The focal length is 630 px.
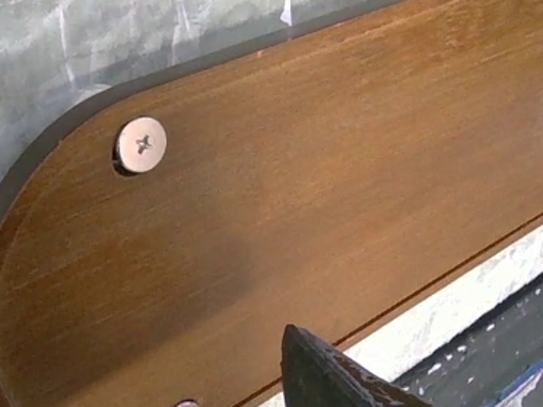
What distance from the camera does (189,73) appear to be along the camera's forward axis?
13.4 centimetres

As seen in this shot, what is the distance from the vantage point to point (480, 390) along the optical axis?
13.93 inches

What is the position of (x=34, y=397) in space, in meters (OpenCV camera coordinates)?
(-0.052, 0.043, 0.129)

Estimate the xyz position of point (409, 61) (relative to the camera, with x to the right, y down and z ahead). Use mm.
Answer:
(35, -37, 178)

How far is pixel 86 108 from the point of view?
128 millimetres

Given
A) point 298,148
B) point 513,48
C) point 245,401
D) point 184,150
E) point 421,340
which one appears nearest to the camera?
point 184,150

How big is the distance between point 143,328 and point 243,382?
0.147ft

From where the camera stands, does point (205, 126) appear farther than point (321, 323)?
No

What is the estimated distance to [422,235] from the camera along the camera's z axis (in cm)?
21.5

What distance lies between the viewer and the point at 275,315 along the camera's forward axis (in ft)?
0.58

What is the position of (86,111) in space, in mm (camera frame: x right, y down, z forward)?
(-37, -19, 124)

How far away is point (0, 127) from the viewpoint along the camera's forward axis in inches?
5.30

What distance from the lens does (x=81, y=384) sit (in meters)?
0.14

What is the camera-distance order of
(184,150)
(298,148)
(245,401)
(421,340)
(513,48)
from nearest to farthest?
(184,150) < (298,148) < (245,401) < (513,48) < (421,340)

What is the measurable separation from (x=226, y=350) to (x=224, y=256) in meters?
0.03

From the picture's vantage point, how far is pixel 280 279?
17.3cm

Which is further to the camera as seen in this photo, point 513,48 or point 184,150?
point 513,48

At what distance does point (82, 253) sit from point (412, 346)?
199 mm

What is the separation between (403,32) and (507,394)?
0.27 meters

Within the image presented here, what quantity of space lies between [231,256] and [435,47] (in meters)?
0.08

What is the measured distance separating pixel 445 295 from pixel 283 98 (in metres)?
0.17

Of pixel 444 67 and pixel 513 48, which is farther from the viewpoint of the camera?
pixel 513 48

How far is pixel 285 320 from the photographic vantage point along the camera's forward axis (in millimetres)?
182
